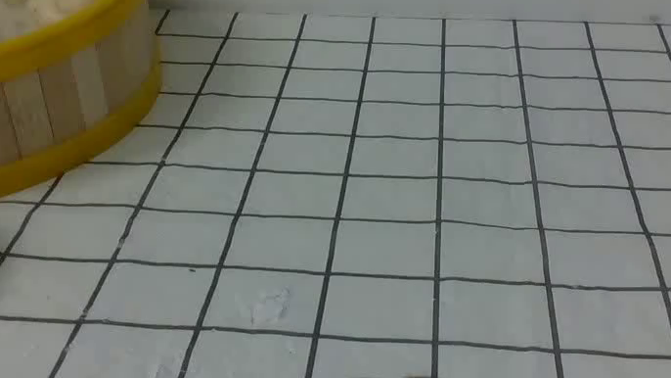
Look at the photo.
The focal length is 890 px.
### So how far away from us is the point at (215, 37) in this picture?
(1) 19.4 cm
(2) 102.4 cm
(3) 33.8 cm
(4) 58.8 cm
4

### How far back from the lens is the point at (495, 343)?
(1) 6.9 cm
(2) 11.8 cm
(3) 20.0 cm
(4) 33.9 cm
4

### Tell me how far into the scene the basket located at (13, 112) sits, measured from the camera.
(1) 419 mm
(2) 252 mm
1

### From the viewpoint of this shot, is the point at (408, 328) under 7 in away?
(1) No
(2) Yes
1

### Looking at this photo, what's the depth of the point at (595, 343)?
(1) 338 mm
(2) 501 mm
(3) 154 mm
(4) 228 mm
1

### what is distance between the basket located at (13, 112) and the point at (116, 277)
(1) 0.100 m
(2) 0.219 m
1

